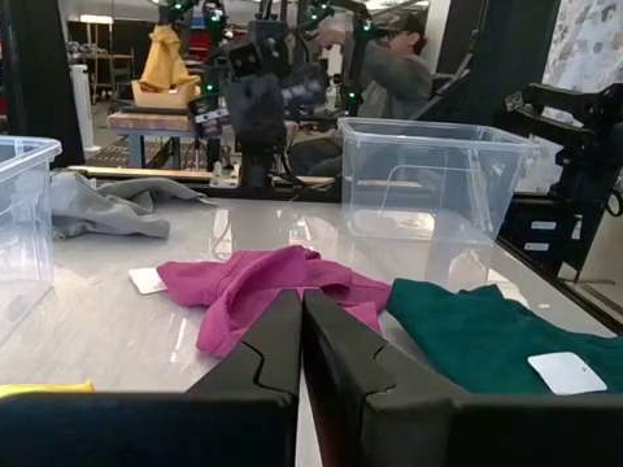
### Name the object, the pink towel at 234,286 or the white label at 569,376, that is closer to the gripper's fingertips.
the pink towel

### Hey, the gripper's getting a bit close to the dark green towel at 476,332 — which way should it scoot sideways to back off?
left

### Would the fingertips stop short of the dark green towel at 476,332 with the gripper advancing 500 mm? Yes or no?
no

### Which vertical direction in the image leads the gripper away from the dark green towel at 476,332?
up

